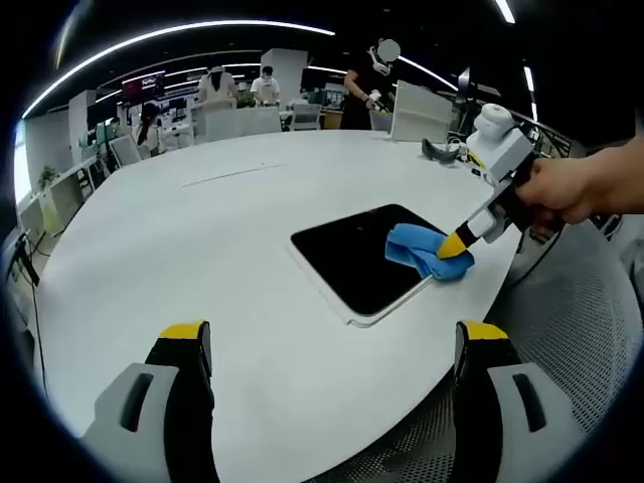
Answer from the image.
<question>If I'm looking through this camera, how far away is the surface at 220,103 in inches? Just the number.</question>
<answer>59.5</answer>
<question>Depth to the surface at 268,197, please. (Unit: inches) Just the number.</question>
<answer>16.7</answer>
<question>Does the surface at 235,388 lie beyond 2 inches of the camera?</question>
<answer>yes</answer>
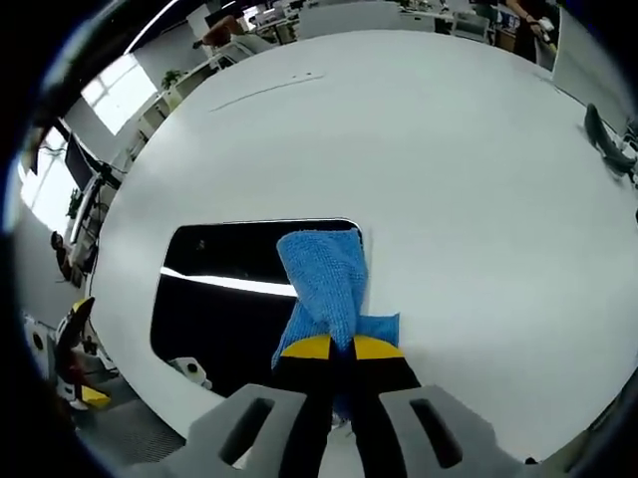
<question>If I'm looking through this camera, how far away is the surface at 486,298 in inches? Just the number.</question>
<answer>4.7</answer>
<question>Depth to the surface at 410,274, please. (Unit: inches) Just the number.</question>
<answer>5.5</answer>
<question>Does the surface at 344,103 lie beyond 4 inches of the camera?</question>
<answer>yes</answer>
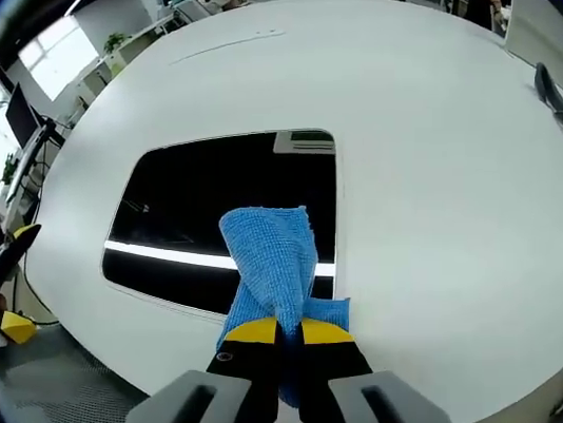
<question>If I'm looking through this camera, how far away is the surface at 419,379 in inches? Just the number.</question>
<answer>3.7</answer>
<question>Depth to the surface at 117,253, please. (Unit: inches) Just the number.</question>
<answer>7.0</answer>
<question>Does the surface at 139,308 lie beyond 5 inches of the camera?</question>
<answer>yes</answer>
